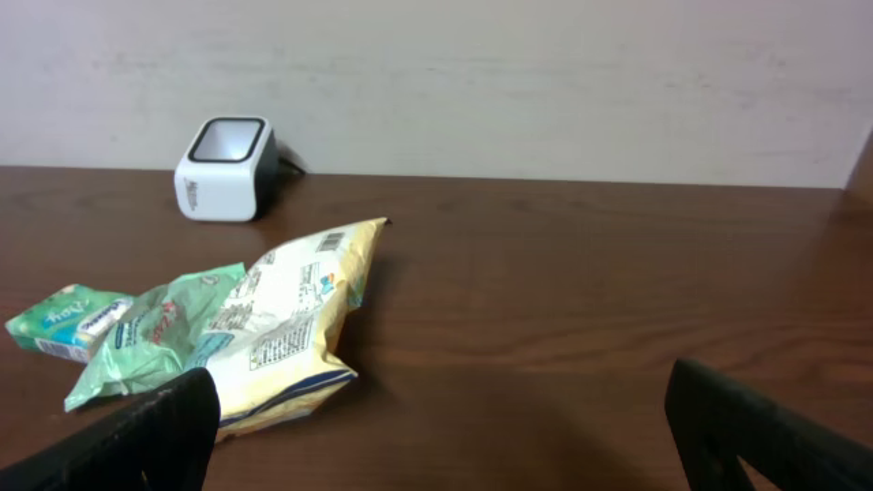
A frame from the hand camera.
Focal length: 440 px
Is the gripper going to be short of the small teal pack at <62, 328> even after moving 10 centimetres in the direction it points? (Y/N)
Y.
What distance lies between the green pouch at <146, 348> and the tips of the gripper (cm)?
25.8 centimetres.
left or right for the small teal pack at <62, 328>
Left.
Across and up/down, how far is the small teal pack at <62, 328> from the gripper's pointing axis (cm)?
Left: 26.0 centimetres; down: 11.0 centimetres.
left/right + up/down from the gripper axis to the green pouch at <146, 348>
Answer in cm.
Left: 18.1 centimetres; down: 10.4 centimetres.
